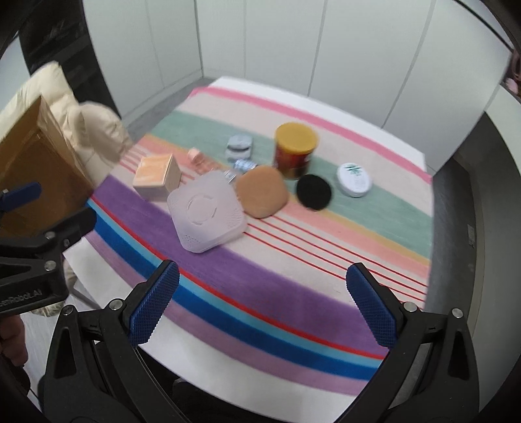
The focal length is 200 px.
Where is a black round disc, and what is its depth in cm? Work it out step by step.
Pixel: (313, 190)
Opposite edges: (296, 184), (330, 200)
Size in the image = √((330 − 296)² + (200 − 184)²) = 38 px
True size ≈ 5.2 cm
Distance = focal length × true size ÷ size in the image = 200 × 5.2 ÷ 38 = 27.4 cm
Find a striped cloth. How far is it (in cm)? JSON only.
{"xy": [266, 297], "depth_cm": 20.8}
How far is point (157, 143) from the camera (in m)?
0.317
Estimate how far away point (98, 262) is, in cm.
21.0
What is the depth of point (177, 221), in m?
0.216
